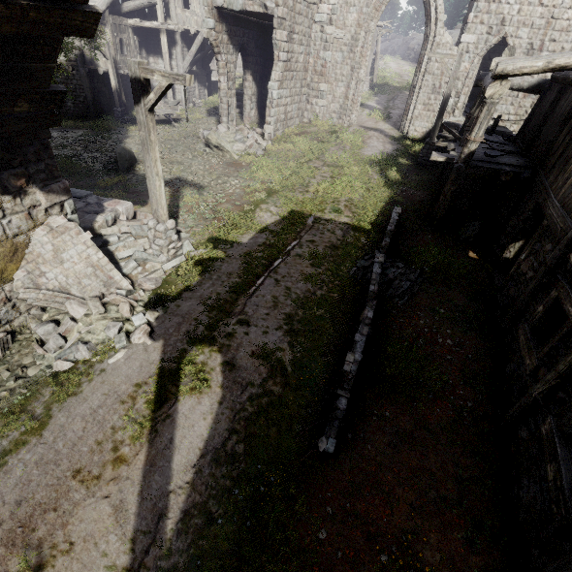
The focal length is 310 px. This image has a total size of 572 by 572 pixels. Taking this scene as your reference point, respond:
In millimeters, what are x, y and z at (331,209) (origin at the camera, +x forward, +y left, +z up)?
(12045, -1753, 2953)

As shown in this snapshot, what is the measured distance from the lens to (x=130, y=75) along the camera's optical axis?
6.63 meters

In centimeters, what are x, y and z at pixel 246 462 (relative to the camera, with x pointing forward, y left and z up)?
(507, 64, -290)

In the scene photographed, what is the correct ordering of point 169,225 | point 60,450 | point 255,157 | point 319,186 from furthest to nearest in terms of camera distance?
point 255,157 → point 319,186 → point 169,225 → point 60,450

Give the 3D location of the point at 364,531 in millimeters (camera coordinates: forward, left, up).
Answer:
(4542, -1157, -3643)

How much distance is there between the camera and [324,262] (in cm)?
939

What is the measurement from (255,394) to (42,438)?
3.52 metres

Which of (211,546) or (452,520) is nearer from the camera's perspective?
(211,546)

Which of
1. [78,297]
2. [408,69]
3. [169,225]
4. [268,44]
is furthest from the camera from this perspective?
[408,69]

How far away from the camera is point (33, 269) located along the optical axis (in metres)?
6.82

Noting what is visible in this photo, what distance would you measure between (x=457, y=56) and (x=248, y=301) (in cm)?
1471

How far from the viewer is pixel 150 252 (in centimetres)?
890

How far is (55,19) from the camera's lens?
15.2 ft

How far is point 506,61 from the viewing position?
8345 millimetres

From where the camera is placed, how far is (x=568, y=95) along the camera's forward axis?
9139 mm

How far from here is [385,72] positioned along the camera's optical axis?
3696 cm

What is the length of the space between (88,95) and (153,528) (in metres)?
27.5

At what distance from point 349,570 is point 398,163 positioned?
16834mm

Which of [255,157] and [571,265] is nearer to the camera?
[571,265]

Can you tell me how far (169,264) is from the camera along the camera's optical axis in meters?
8.82

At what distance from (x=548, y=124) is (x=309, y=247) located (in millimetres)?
8613

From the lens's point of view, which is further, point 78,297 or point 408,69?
point 408,69

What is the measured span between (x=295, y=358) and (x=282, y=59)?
16.3 meters
